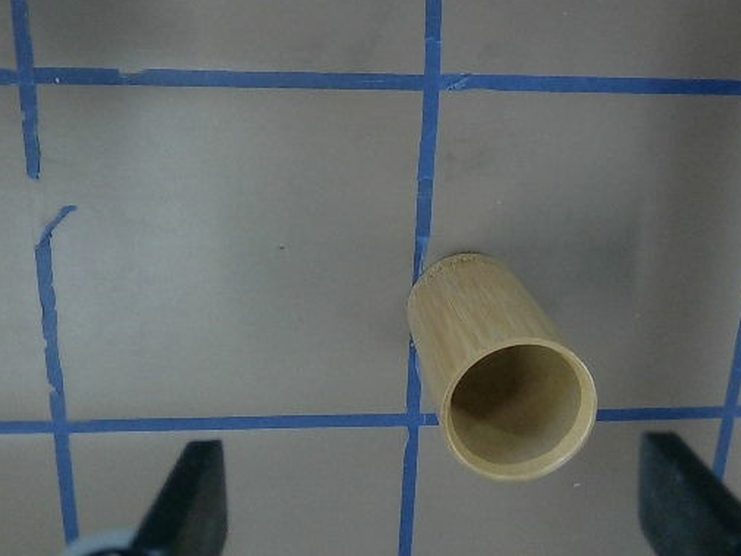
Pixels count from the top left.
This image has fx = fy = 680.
(1) Can you tell how far the cylinder at pixel (x=512, y=393) is from the camera? Reply in plain English.
Solution: 16.3 in.
(2) What width must the gripper clear to close on the cylinder at pixel (x=512, y=393)? Reply in plain English.
Solution: Probably around 3.0 in.
(3) Along whichever side is longest, how long is the cylinder at pixel (x=512, y=393)? Reply in plain English.
Solution: It comes to about 5.6 in.
